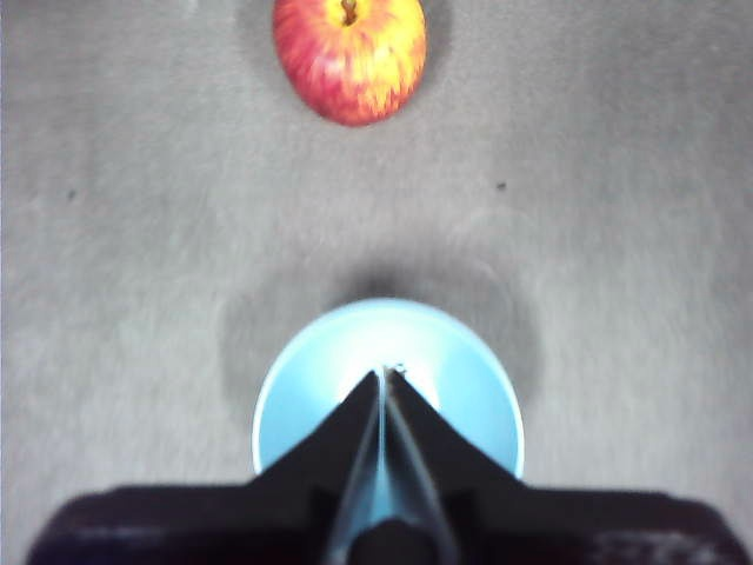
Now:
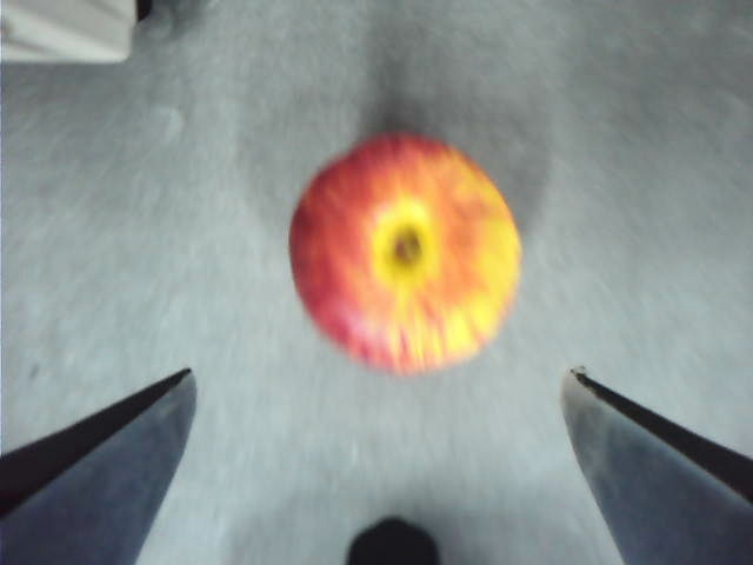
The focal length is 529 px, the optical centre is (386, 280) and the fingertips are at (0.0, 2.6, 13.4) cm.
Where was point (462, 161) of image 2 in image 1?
out of view
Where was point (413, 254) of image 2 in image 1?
[353, 13]
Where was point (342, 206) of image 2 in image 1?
out of view
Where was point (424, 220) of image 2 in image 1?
out of view
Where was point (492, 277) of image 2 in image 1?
[403, 14]
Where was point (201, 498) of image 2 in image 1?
[202, 283]
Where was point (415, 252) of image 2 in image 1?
[353, 8]
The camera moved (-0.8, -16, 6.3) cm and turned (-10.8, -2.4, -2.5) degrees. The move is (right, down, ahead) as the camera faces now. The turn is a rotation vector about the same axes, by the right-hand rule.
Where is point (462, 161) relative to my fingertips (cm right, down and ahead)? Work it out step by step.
Same point in image 1: out of view, so can't triangulate
Depth by eye ≈ 16.1 cm
Right of the camera = (x - centre x) · depth / focal length = (462 - 386) · 16.1 / 529 = 2.3 cm
Down from the camera = (y - centre y) · depth / focal length = (161 - 280) · 16.1 / 529 = -3.6 cm
Offset = (right, down, depth) - fingertips = (2.3, -3.6, 16.1) - (0.0, 2.6, 13.4) = (2.3, -6.2, 2.7) cm
Between the fingers? no
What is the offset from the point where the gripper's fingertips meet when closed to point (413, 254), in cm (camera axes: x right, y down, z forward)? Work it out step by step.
Same point in image 1: (353, 13)
Lens distortion: small
With the camera's turn undone = (353, 13) rotated by (10.8, 2.4, 2.5) degrees = (388, -127)
Parallax in y = -127 - 254 = -381 px
Pixels from centre = -127 - 280 = -407 px
Depth = (focal length · move down - pixels from centre · move ahead) / parallax = (529 · (-16) - (-407) · 6.3) / (-381) = (-8464 - (-2564.1)) / (-381) = -5899.9 / (-381) = 15.5 cm
Right of the camera = (x - centre x) · depth / focal length = (413 - 386) · 15.5 / 529 = 0.8 cm
Down from the camera = (y - centre y) · depth / focal length = (254 - 280) · 15.5 / 529 = -0.8 cm
Offset = (right, down, depth) - fingertips = (0.8, -0.8, 15.5) - (0.0, 2.6, 13.4) = (0.8, -3.4, 2.1) cm
Between the fingers? no
